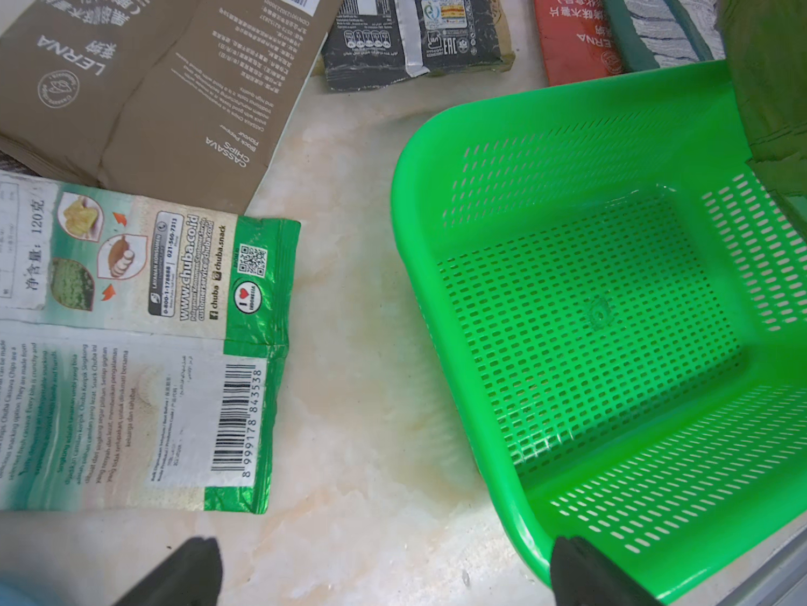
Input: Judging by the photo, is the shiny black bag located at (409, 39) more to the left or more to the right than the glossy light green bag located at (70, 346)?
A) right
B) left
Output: A
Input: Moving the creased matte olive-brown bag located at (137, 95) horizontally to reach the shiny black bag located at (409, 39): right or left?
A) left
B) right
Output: B
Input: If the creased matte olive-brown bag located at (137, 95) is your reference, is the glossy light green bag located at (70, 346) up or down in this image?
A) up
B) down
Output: B
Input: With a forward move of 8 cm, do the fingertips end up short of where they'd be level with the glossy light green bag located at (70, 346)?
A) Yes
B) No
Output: A
